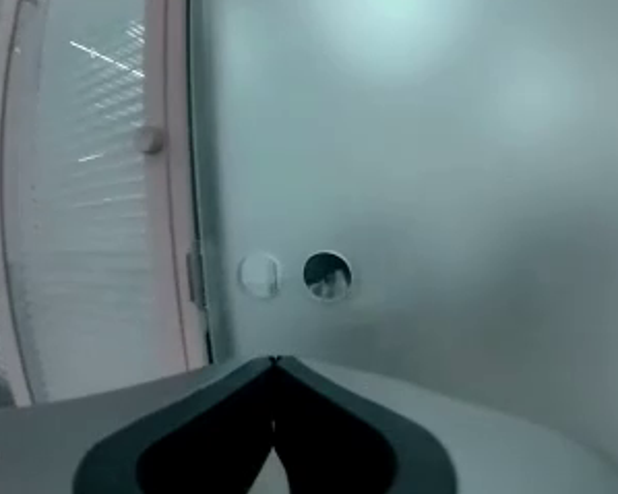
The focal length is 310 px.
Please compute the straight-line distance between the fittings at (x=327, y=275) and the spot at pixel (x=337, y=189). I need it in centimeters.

The distance is about 7.1 centimeters.

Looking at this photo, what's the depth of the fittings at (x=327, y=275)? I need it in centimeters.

Somewhere near 25.7 centimeters.

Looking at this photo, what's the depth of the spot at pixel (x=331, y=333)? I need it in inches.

It's about 10.4 inches away.

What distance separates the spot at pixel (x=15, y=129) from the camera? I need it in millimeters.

It's about 353 millimeters away.

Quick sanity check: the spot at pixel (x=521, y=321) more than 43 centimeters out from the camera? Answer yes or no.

no

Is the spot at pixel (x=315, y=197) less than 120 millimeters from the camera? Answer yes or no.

no

